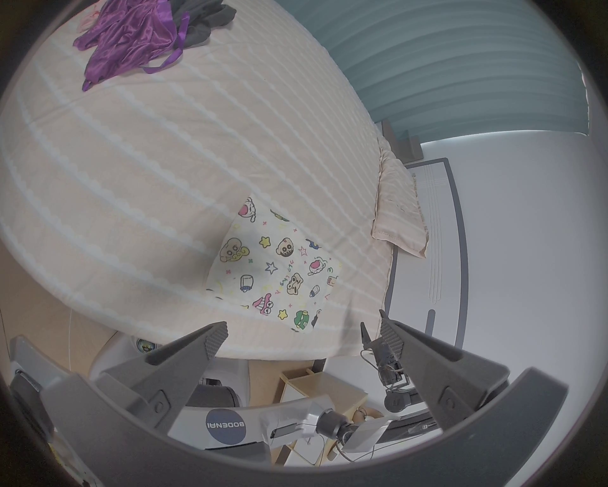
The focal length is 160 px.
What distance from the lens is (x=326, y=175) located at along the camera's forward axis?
496mm

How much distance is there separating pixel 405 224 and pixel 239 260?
840mm

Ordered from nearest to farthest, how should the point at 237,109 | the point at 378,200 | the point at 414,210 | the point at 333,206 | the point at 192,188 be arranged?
the point at 192,188 < the point at 237,109 < the point at 333,206 < the point at 378,200 < the point at 414,210

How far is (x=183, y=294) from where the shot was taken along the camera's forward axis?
220 mm

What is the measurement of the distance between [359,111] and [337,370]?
5.463ft

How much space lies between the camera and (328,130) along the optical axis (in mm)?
527

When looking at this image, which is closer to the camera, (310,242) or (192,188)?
(192,188)

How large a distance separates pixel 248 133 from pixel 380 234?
70.4 cm

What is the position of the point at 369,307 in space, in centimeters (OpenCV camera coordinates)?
(31.6, 30.4, 71.6)

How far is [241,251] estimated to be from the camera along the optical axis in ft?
0.875

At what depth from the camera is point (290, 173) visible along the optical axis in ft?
1.283

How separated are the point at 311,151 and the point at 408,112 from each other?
138.6cm

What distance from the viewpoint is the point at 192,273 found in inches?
9.17

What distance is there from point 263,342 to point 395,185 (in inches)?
38.77

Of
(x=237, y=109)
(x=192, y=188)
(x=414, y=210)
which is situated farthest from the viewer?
(x=414, y=210)

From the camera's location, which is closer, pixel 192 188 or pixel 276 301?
pixel 192 188

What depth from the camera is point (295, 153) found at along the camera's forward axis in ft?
1.335

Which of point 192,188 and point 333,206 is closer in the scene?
point 192,188

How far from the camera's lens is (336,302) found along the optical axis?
0.514 meters

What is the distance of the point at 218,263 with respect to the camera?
0.247 m

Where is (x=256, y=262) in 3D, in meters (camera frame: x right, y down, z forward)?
(-0.081, 0.034, 0.281)

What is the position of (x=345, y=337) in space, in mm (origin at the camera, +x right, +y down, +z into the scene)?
(165, 359, 567)

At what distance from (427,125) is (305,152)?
153.6 cm
